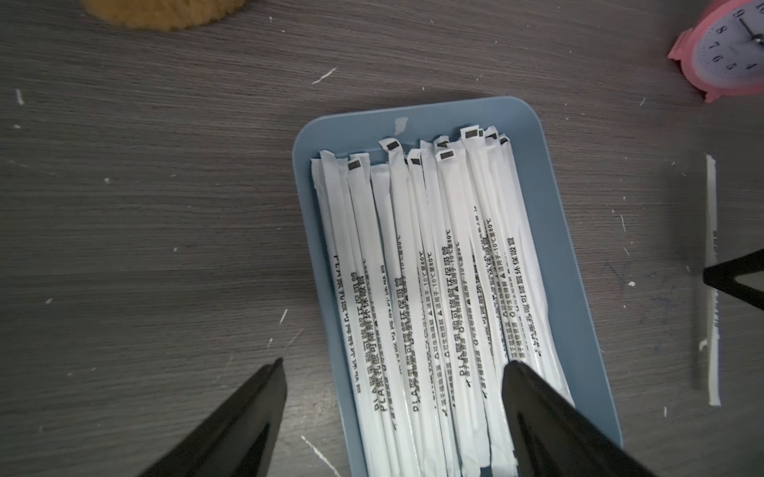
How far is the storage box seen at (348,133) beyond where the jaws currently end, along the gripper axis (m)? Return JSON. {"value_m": 0.136}
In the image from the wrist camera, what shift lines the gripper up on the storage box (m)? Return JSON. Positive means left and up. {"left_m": 0.027, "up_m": 0.061}
